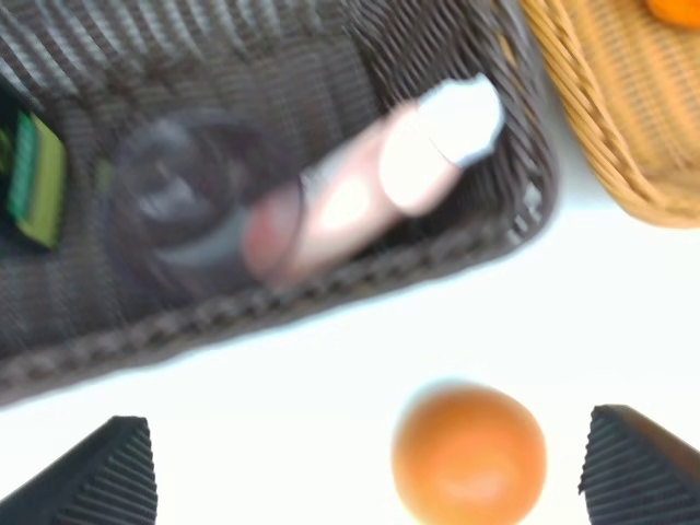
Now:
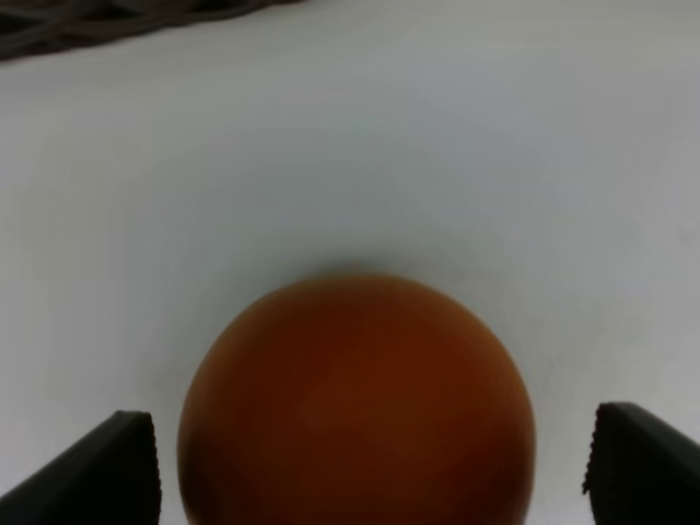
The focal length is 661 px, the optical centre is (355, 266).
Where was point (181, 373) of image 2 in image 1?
[387, 449]
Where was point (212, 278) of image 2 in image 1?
[396, 402]
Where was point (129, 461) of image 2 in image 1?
on the gripper
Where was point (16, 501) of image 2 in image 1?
on the gripper
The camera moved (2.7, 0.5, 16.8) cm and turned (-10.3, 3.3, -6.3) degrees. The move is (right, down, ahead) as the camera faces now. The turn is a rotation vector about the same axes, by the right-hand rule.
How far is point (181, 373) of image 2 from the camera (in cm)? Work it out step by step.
Match in image 1: (387, 449)
Lens distortion: small
With the camera's turn undone = (387, 449) rotated by (10.3, -3.3, 6.3) degrees = (335, 326)
Shift in x = 335 - 181 = 154 px
Pixels from centre = 335 - 355 = -20 px
Depth = (focal length × move right - pixels from centre × move ahead) / shift = (661 × 2.7 - (-20) × 16.8) / 154 = (1784.7 - (-336)) / 154 = 2120.7 / 154 = 13.8 cm
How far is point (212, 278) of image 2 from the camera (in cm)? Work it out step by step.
Match in image 1: (396, 402)
Lens distortion: small
With the camera's turn undone = (396, 402) rotated by (10.3, -3.3, 6.3) degrees = (349, 283)
Shift in x = 349 - 212 = 137 px
Pixels from centre = 349 - 355 = -6 px
Depth = (focal length × move right - pixels from centre × move ahead) / shift = (661 × 2.7 - (-6) × 16.8) / 137 = (1784.7 - (-100.8)) / 137 = 1885.5 / 137 = 13.8 cm
